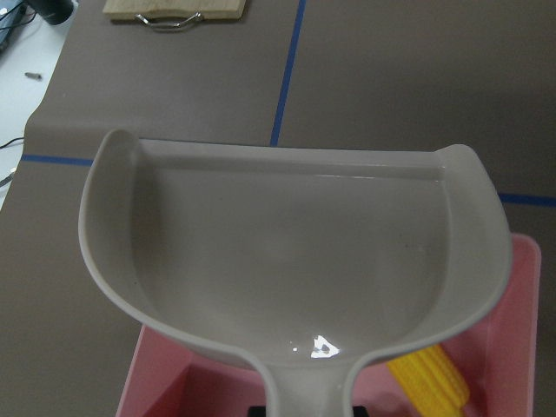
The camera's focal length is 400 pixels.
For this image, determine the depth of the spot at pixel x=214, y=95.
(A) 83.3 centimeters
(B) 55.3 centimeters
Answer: (B)
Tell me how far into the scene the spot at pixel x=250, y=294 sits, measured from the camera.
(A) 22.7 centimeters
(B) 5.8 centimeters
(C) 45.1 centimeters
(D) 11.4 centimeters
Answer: (A)
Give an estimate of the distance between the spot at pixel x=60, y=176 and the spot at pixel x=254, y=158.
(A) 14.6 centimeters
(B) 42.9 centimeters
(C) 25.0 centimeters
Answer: (B)
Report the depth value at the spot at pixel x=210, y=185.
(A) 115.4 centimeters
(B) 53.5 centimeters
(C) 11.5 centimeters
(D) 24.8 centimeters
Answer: (D)
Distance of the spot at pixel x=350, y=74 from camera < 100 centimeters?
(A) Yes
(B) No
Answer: (A)
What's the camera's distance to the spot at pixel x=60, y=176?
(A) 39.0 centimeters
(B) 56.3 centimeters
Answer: (B)
